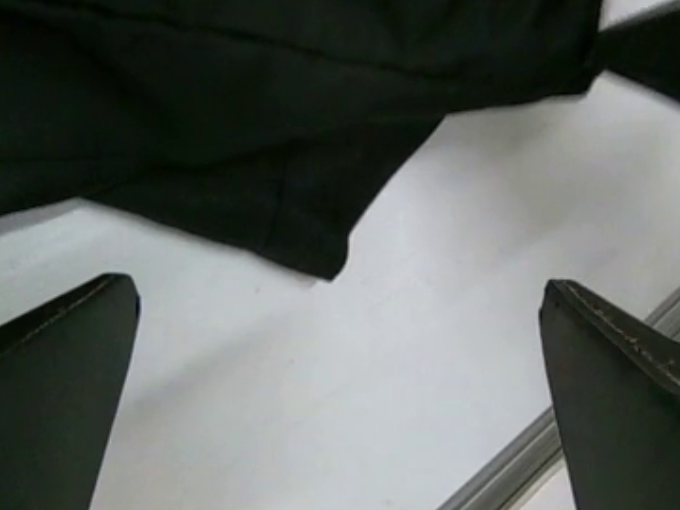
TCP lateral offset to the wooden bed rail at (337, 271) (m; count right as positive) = wooden bed rail not visible
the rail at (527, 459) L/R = right
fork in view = no
